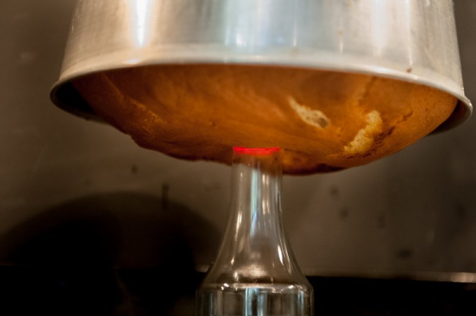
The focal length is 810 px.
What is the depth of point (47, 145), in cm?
62.4
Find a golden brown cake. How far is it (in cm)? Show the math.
Location: (266, 112)
Edge pixels: (79, 91), (442, 121)
Span in pixels = √((442 - 79)² + (121 - 91)²) = 364 px
True span ≈ 20.1 cm
Distance = focal length × true span / span in pixels = 810 × 20.1 / 364 = 44.7 cm
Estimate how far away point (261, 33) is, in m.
0.40
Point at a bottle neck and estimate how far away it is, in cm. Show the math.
Location: (255, 224)
Edge pixels: (255, 281), (256, 150)
Span in pixels = √((256 - 255)² + (281 - 150)²) = 131 px
True span ≈ 8.4 cm
Distance = focal length × true span / span in pixels = 810 × 8.4 / 131 = 51.9 cm
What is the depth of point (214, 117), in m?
0.44
